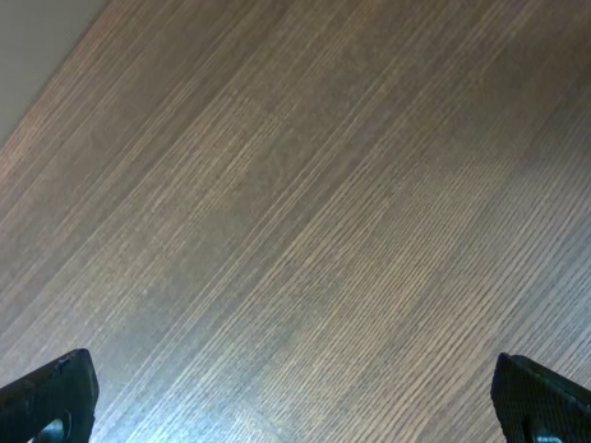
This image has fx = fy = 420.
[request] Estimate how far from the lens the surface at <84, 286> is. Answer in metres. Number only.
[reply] 0.315
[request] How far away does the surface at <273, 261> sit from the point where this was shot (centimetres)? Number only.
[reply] 29.0
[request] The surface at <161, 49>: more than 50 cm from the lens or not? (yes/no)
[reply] no
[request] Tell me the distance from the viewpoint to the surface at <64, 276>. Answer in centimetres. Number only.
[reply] 32.0
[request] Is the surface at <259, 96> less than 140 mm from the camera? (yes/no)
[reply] no
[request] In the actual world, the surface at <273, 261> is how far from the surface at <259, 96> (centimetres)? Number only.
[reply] 12.4
